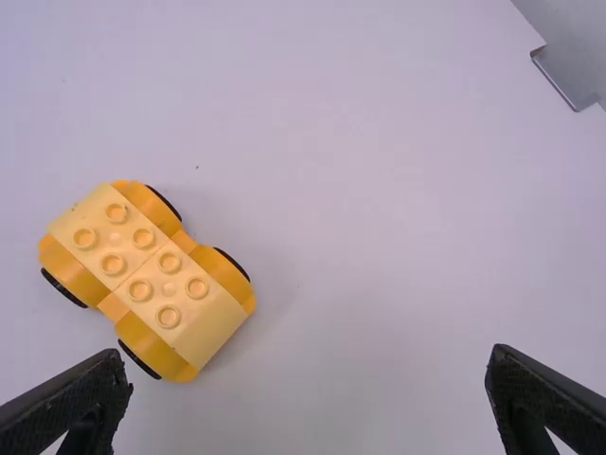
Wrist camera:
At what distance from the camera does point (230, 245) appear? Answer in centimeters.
21 cm
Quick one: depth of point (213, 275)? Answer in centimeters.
17 cm
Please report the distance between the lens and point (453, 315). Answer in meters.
0.22 m
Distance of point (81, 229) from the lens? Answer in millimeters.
152 mm
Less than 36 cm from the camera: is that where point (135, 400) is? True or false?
True
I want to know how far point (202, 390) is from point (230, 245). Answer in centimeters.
7 cm
